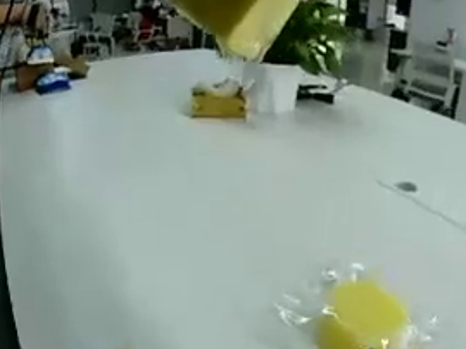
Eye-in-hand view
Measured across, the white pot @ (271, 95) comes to 11.3cm.
